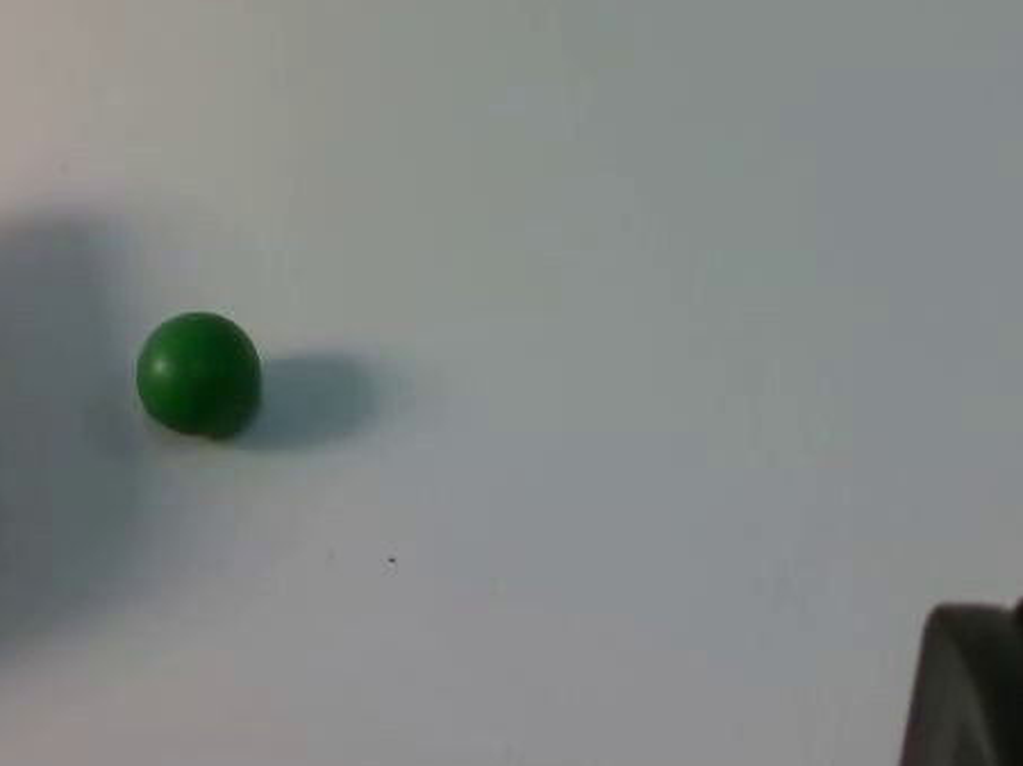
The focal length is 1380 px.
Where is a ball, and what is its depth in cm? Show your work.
Pixel: (198, 376)
Endpoints: (136, 364), (262, 385)
Size in pixels = sqrt((262 - 136)^2 + (385 - 364)^2) = 128 px
Actual size ≈ 4.3 cm
Distance from the camera = focal length * actual size / size in pixels = 1380 * 4.3 / 128 = 46.4 cm
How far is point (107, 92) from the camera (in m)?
0.634
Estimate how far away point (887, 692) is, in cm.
40.2
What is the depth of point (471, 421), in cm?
48.5
